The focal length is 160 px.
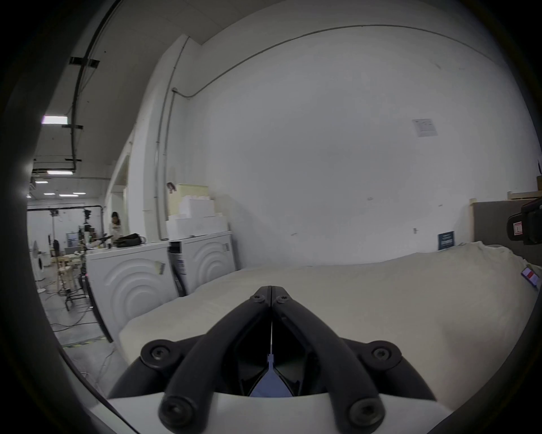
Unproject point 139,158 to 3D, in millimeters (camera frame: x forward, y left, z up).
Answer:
(1453, 1638, 732)

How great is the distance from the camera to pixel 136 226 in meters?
1.476

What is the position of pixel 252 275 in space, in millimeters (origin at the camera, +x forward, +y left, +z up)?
(1103, 136, -421)

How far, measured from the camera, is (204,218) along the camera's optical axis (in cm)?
128.0

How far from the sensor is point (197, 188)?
1447 millimetres

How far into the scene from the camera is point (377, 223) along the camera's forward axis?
101.7 cm

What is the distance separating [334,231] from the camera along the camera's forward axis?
1.172 m

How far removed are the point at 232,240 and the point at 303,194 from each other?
874mm

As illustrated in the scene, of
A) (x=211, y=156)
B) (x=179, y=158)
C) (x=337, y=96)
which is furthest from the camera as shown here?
(x=179, y=158)

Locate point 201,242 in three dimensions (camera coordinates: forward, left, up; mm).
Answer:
(1158, 540, -194)

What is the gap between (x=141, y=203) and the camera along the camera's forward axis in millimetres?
1424

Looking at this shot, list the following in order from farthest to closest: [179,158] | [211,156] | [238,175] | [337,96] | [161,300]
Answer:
[179,158], [211,156], [238,175], [337,96], [161,300]

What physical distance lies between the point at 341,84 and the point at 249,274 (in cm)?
181.4

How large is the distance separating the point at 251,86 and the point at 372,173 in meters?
1.637

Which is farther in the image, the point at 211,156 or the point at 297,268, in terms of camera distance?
the point at 211,156

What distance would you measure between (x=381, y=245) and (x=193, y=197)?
60.17 inches

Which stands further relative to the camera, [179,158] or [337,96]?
[179,158]

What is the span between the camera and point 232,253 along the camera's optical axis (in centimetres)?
147.2

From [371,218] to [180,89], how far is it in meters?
3.199

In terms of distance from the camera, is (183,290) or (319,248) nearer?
(183,290)

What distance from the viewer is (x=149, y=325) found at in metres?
0.463

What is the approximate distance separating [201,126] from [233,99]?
0.599 meters

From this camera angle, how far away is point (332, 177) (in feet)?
3.798
